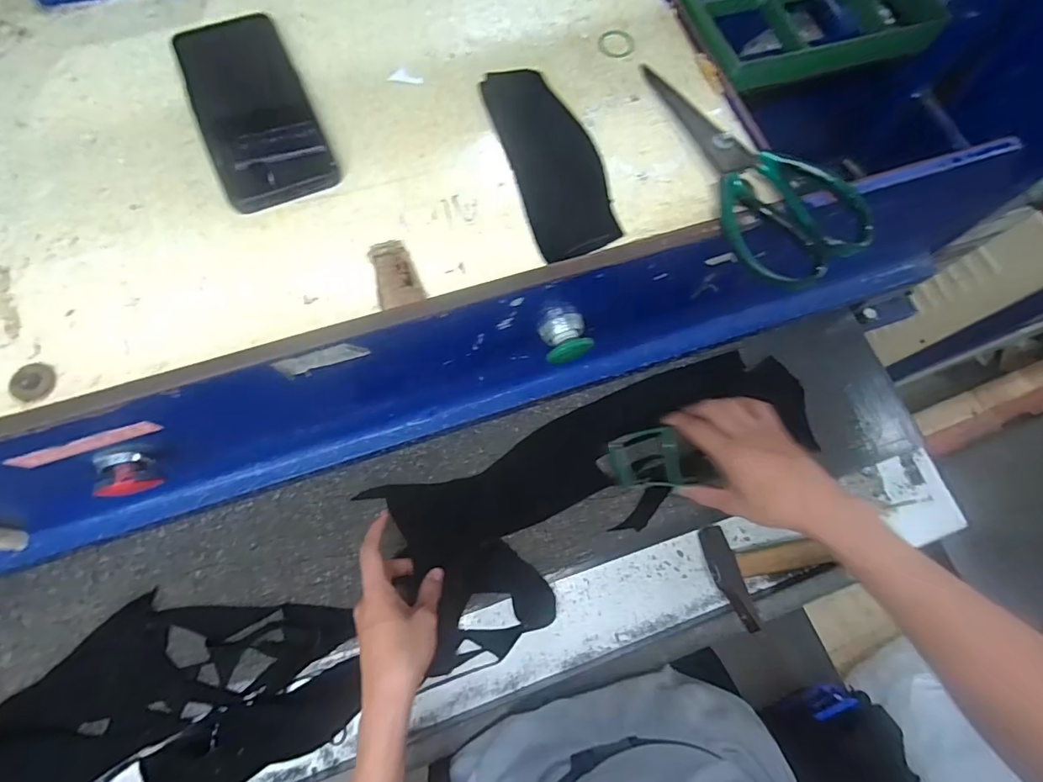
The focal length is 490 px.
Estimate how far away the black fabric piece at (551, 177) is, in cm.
35.8
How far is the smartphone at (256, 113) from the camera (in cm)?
35.2
